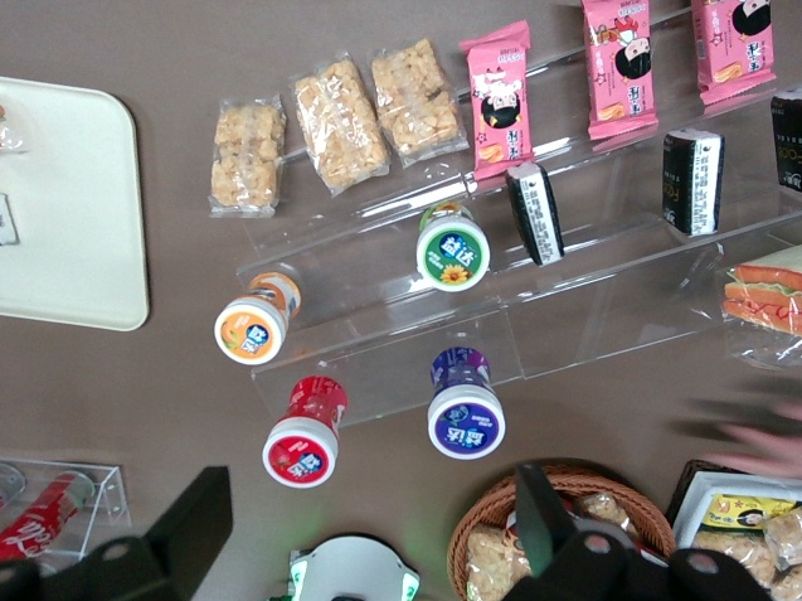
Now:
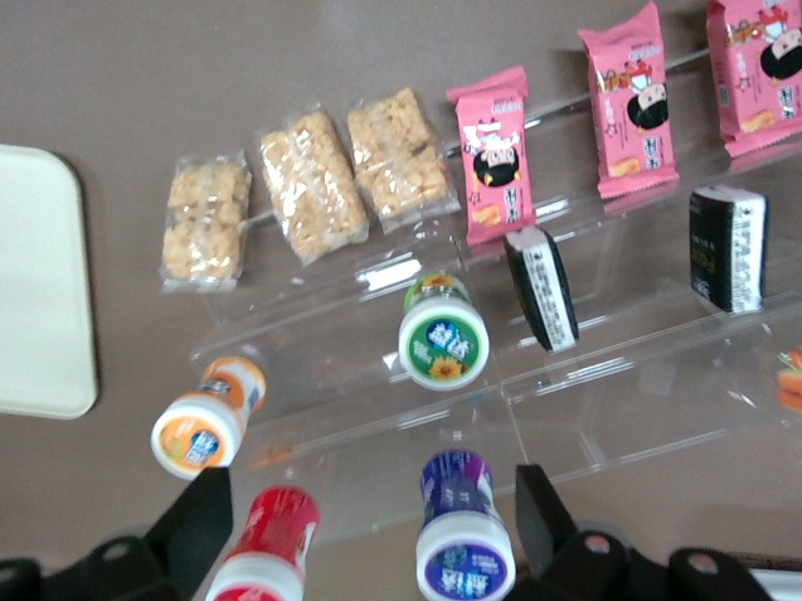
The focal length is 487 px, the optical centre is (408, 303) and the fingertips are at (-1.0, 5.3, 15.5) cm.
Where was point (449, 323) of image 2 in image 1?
[458, 236]
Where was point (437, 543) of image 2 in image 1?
[445, 405]
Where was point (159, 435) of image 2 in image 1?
[220, 327]
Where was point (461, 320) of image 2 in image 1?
[468, 234]
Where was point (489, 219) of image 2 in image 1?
[493, 157]
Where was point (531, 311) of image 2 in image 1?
[525, 231]
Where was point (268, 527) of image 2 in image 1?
[309, 401]
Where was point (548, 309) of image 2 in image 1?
[539, 229]
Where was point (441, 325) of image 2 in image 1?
[451, 238]
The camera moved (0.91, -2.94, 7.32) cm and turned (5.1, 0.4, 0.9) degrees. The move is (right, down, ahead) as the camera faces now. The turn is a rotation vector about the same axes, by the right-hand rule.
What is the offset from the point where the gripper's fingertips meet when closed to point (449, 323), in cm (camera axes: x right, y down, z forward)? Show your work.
In image 1: (458, 236)
Lens distortion: small
With the camera's turn undone = (458, 236) rotated by (-5.1, -0.4, -0.9) degrees = (453, 279)
Parallax in y = 279 - 323 = -44 px
Pixels from centre = 279 - 303 = -24 px
Depth = (focal length · move down - pixels from centre · move ahead) / parallax = (487 · (-2.94) - (-24) · 7.32) / (-44) = (-1431.78 - (-175.68)) / (-44) = -1256.1 / (-44) = 28.5 cm
Right of the camera = (x - centre x) · depth / focal length = (449 - 408) · 28.5 / 487 = 2.4 cm
Down from the camera = (y - centre y) · depth / focal length = (323 - 303) · 28.5 / 487 = 1.2 cm
Offset = (right, down, depth) - fingertips = (2.4, 1.2, 28.5) - (-1.0, 5.3, 15.5) = (3.4, -4.1, 13.0) cm
Is that point where the fingertips would close? no
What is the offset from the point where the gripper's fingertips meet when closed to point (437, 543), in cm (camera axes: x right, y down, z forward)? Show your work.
In image 1: (445, 405)
Lens distortion: small
With the camera's turn undone = (445, 405) rotated by (-5.1, -0.4, -0.9) degrees = (444, 451)
Parallax in y = 451 - 543 = -92 px
Pixels from centre = 451 - 303 = 148 px
Depth = (focal length · move down - pixels from centre · move ahead) / parallax = (487 · (-2.94) - 148 · 7.32) / (-92) = (-1431.78 - 1083.36) / (-92) = -2515.14 / (-92) = 27.3 cm
Right of the camera = (x - centre x) · depth / focal length = (437 - 408) · 27.3 / 487 = 1.6 cm
Down from the camera = (y - centre y) · depth / focal length = (543 - 303) · 27.3 / 487 = 13.5 cm
Offset = (right, down, depth) - fingertips = (1.6, 13.5, 27.3) - (-1.0, 5.3, 15.5) = (2.6, 8.2, 11.8) cm
Is that point where the fingertips would close? no
